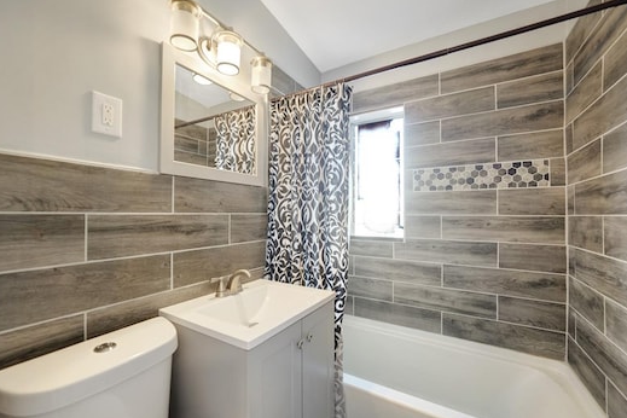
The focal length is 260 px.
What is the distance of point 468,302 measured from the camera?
1.76 metres

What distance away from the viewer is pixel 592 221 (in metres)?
1.30

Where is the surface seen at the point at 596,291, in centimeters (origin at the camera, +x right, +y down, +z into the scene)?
(127, 38, 125)

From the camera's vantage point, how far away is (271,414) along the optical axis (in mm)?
827

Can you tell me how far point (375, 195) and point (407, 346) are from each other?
1129 millimetres

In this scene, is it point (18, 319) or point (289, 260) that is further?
point (289, 260)

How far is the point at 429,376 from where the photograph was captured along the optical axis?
1739 mm

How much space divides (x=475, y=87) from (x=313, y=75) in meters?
1.16

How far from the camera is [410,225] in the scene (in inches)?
75.7

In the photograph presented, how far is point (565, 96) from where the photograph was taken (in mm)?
1588

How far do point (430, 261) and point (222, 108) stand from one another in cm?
166

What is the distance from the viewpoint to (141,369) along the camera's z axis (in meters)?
0.67

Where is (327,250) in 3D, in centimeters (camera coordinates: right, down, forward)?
(7, 23, 141)

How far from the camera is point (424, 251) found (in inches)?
74.0

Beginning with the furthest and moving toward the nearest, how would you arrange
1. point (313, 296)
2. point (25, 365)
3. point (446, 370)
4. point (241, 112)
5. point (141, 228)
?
point (446, 370)
point (241, 112)
point (313, 296)
point (141, 228)
point (25, 365)

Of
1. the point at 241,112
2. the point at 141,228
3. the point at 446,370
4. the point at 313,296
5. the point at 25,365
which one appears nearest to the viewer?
the point at 25,365

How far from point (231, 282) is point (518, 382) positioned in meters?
1.74

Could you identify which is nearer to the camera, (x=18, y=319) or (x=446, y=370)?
(x=18, y=319)

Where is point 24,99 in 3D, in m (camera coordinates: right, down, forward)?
(-0.79, -0.30, 0.65)

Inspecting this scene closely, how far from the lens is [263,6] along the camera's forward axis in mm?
1588

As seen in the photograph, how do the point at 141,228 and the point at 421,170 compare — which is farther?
the point at 421,170

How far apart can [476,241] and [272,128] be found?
1.51m

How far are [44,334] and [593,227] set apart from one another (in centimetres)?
217
